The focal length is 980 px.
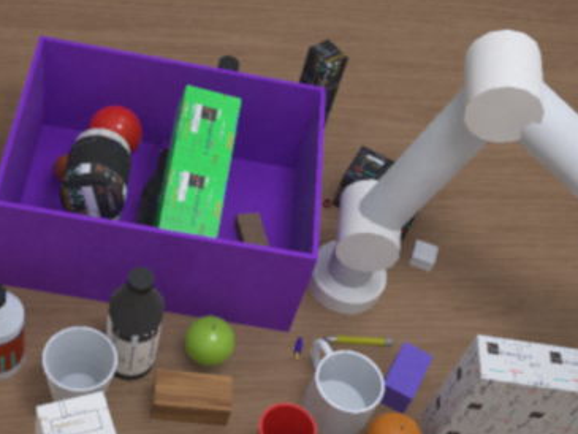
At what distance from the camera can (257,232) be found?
1.384 meters

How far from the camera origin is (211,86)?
1384mm

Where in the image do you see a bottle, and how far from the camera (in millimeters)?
(135, 323), 1128 millimeters

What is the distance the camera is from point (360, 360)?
1.241m

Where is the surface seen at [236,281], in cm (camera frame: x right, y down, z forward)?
(-6.6, 8.1, 124.0)

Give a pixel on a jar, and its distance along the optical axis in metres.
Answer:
(97,175), 1.222 metres

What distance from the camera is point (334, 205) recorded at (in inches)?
58.23

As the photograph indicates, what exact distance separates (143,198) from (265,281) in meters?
0.234

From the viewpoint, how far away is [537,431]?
1195 millimetres

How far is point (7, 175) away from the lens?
47.46 inches

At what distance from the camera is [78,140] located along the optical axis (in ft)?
4.210

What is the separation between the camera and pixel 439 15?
1.817m

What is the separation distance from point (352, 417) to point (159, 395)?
0.237 meters

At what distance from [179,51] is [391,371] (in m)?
0.666

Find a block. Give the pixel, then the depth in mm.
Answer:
(423,255), 1434 mm

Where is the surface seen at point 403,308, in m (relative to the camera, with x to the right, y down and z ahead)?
(0.160, 0.129, 1.391)
